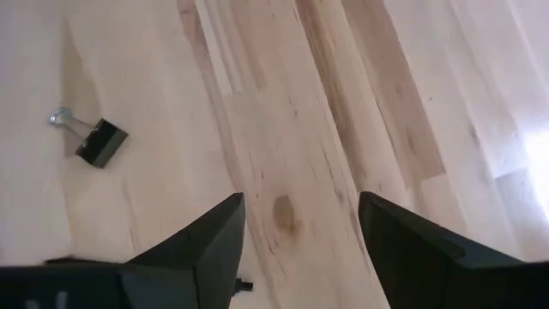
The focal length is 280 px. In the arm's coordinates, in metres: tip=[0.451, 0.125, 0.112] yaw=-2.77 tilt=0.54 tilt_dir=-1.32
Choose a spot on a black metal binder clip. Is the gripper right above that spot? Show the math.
Black metal binder clip: pixel (99, 145)
Going straight down, the gripper lands at: (281, 203)
Gap right in the picture ≈ -0.135 m
Gap up in the picture ≈ 0.041 m
Picture right, in the arm's axes = (cos(yaw), sin(yaw)) = (cos(-2.77), sin(-2.77)) = (-0.932, -0.363)
Picture up, in the arm's axes = (-sin(yaw), cos(yaw)) = (0.363, -0.932)
Move = gap right × picture right + gap up × picture up = -0.135 × (-0.932, -0.363) + 0.041 × (0.363, -0.932) = (0.141, 0.011) m
Goal = tip + move = (0.451, 0.125) + (0.141, 0.011) = (0.592, 0.136) m
Length of the move = √(0.141² + 0.011²) = 0.141 m
Lined up (within 0.02 m)? 0.141 ≥ 0.02, so no
